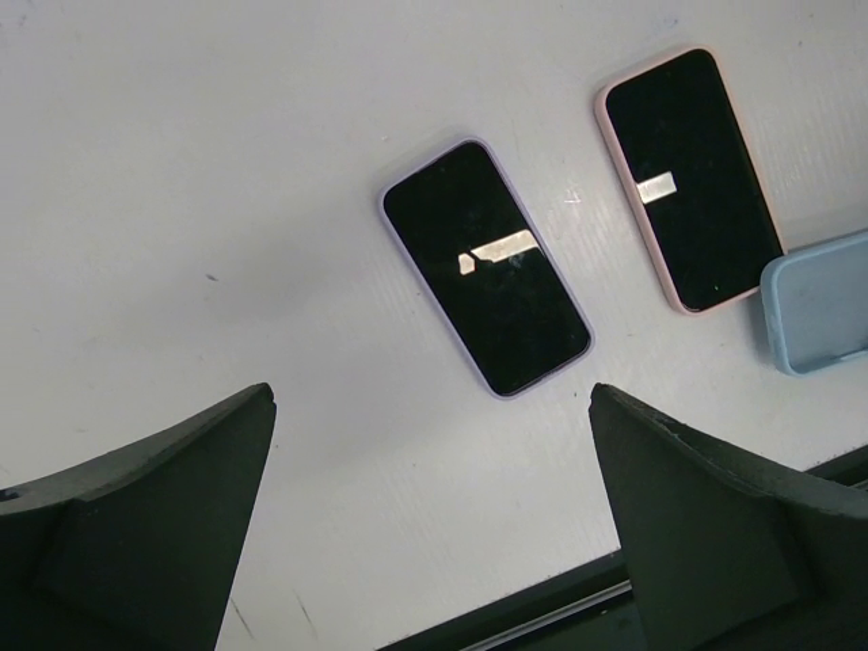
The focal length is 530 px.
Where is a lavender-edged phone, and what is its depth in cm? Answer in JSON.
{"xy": [487, 267], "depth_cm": 31.8}
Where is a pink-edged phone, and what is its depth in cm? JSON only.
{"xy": [686, 176], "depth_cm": 31.4}
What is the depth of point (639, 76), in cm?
30.5
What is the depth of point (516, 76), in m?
0.31
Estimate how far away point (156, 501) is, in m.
0.09
